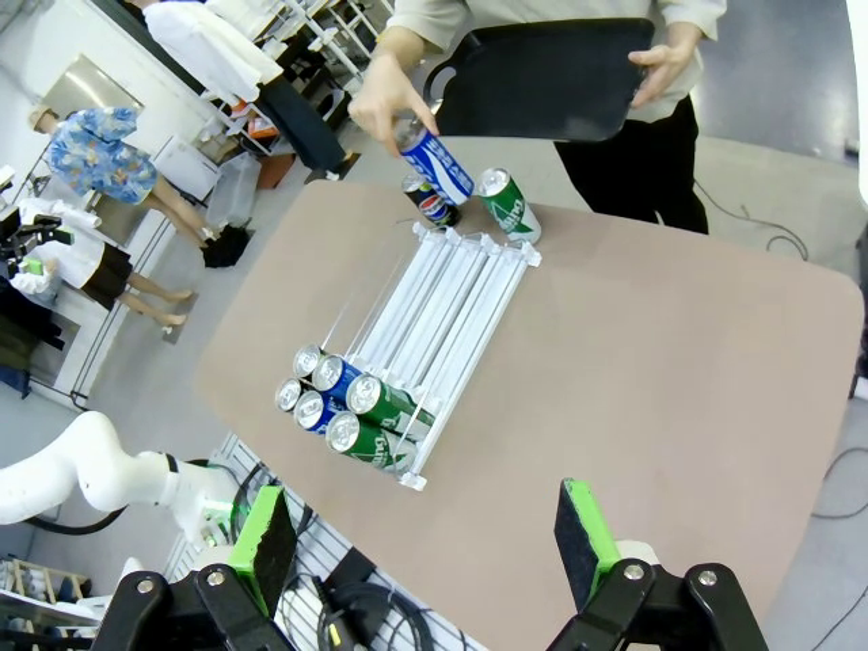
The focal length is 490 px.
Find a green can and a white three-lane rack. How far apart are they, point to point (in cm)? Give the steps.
Green can: pixel (502, 195), depth: about 63.9 cm
White three-lane rack: pixel (429, 324), depth: about 76.1 cm
Offset across the image: about 19.7 cm
Depth offset = 76.1 - 63.9 = 12.2 cm
Total distance = sqrt(offset across the image^2 + depth offset^2) = sqrt(19.7^2 + 12.2^2) = 23.2 cm
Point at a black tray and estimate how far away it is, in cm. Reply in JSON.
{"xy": [559, 80], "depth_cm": 59.1}
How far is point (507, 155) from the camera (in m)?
2.15
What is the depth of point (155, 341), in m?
3.17
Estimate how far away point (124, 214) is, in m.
3.29
